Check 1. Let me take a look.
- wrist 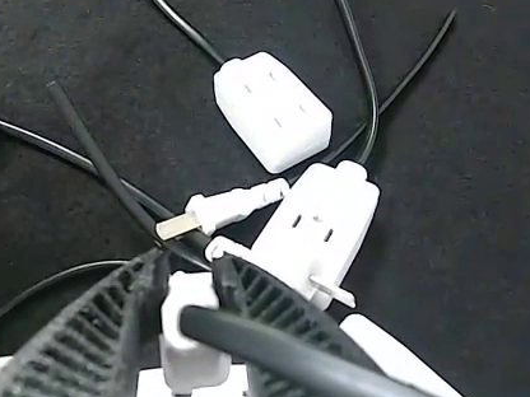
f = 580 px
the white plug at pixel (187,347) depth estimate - 12 centimetres
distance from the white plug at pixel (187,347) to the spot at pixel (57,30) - 21 centimetres
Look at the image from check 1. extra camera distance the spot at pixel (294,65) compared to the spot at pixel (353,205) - 6 centimetres
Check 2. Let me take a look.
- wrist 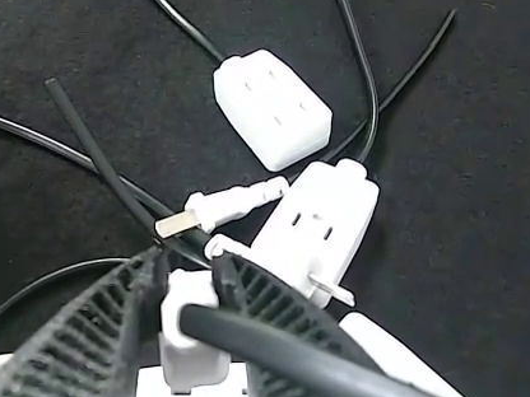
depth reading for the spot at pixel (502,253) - 22 centimetres
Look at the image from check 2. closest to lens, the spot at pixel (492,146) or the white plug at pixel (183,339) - the white plug at pixel (183,339)
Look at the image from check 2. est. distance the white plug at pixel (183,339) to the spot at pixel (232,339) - 2 centimetres
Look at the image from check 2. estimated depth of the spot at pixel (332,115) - 25 centimetres
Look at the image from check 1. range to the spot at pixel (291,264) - 19 centimetres
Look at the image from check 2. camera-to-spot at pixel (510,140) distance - 24 centimetres
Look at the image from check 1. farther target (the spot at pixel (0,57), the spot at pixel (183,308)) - the spot at pixel (0,57)
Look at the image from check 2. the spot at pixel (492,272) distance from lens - 21 centimetres
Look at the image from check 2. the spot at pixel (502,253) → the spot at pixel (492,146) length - 5 centimetres
